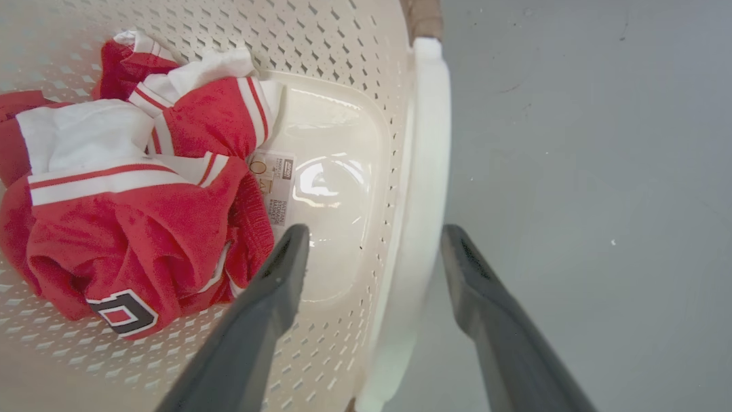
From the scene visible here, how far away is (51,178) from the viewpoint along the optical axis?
0.204 m

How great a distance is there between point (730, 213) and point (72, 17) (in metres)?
0.500

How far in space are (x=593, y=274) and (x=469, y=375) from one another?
4.88 inches

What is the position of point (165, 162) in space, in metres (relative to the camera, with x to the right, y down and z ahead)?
(-0.134, -0.029, 0.222)

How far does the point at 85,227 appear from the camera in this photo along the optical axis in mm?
200

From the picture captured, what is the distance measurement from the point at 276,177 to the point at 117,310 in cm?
14.5

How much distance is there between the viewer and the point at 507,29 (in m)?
0.259

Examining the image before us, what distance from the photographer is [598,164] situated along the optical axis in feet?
0.815

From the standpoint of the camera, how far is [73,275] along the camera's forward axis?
20.6 centimetres

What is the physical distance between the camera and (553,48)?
253 millimetres

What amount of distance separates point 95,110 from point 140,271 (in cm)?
11.9

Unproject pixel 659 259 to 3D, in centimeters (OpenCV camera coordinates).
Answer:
(22.1, 4.0, 24.5)

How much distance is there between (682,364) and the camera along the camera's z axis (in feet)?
0.799

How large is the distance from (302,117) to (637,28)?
0.869 feet

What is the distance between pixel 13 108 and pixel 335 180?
0.770 feet

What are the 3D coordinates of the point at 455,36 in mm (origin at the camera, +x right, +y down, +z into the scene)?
(70, -132, 265)

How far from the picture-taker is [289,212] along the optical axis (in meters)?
0.286

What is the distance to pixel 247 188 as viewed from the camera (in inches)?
10.09
